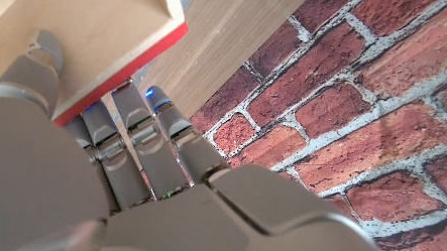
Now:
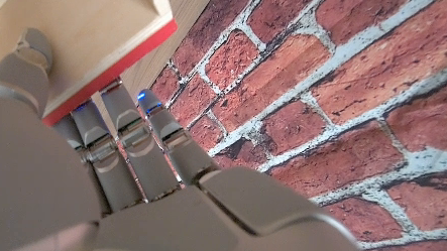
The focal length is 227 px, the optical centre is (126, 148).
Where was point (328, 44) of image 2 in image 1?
[304, 136]
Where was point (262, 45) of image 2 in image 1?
[258, 128]
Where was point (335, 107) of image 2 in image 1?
[311, 180]
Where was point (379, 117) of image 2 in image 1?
[342, 192]
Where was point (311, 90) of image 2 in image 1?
[294, 165]
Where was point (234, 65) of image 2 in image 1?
[236, 137]
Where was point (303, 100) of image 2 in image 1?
[288, 172]
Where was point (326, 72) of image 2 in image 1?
[304, 155]
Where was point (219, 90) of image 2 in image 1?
[224, 154]
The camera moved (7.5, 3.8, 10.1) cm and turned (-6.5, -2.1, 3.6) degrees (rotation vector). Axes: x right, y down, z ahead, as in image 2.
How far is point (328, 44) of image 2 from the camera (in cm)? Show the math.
In image 1: (304, 136)
Lens distortion: small, but non-square pixels can throw off triangulation
Estimated depth ≈ 29.9 cm
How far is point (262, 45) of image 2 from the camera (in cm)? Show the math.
In image 1: (258, 128)
Lens distortion: small, but non-square pixels can throw off triangulation
Estimated depth ≈ 35.6 cm
